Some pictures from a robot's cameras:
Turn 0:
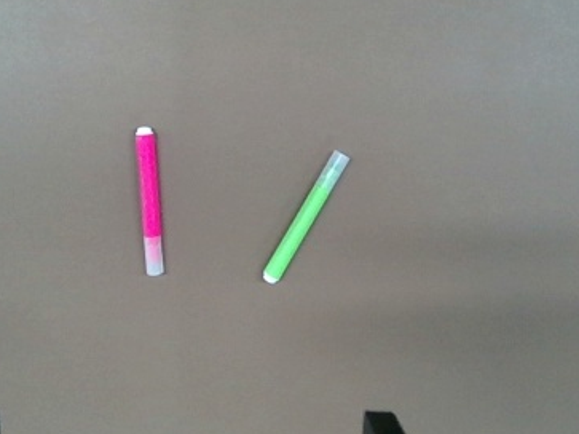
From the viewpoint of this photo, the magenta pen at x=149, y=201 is 21.2 in away.
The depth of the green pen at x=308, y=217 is 21.8 in.
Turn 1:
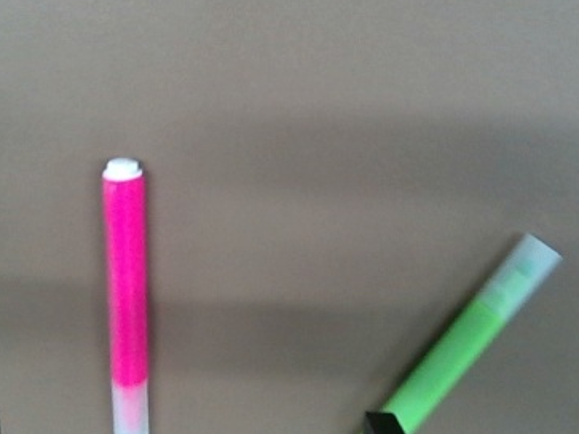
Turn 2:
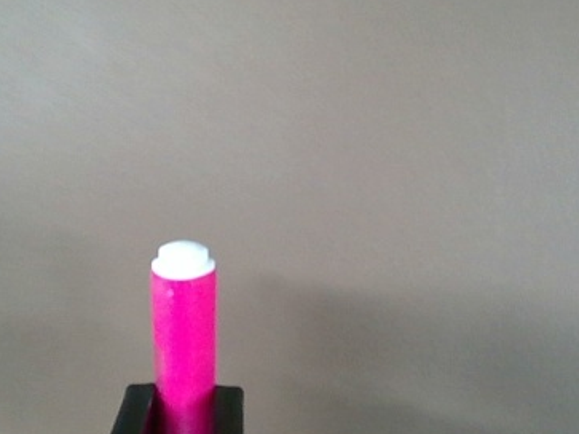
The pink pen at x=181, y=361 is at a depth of 5.8 in.
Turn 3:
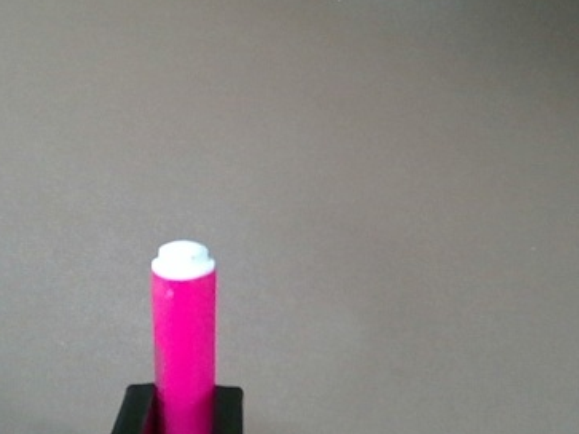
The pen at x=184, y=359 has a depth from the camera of 5.4 in.
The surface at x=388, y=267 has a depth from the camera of 12.3 in.
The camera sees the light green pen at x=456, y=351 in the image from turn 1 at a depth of 10.7 in.
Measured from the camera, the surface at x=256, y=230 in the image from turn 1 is 10.1 in away.
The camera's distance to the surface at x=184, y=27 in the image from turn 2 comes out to 9.3 in.
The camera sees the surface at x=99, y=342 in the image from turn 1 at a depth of 10.4 in.
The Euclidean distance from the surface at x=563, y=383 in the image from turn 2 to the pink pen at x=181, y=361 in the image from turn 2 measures 6.6 in.
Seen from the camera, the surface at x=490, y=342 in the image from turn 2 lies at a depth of 9.7 in.
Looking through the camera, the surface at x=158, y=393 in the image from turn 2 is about 6.0 in away.
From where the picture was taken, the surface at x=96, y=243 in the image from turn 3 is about 12.0 in away.
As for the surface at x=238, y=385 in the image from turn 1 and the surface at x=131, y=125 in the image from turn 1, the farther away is the surface at x=238, y=385 in the image from turn 1.
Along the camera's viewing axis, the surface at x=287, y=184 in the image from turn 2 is 9.5 in out.
